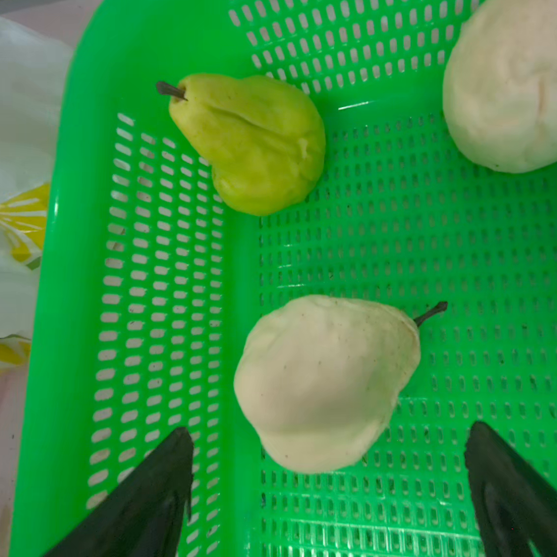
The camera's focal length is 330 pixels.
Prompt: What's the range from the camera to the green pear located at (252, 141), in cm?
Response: Maybe 15.4 cm.

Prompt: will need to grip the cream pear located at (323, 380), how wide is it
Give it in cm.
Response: I'd estimate 6.6 cm.

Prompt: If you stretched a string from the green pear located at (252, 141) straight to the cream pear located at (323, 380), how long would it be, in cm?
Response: Best guess: 10.4 cm.

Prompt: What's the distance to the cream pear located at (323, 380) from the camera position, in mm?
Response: About 121 mm.

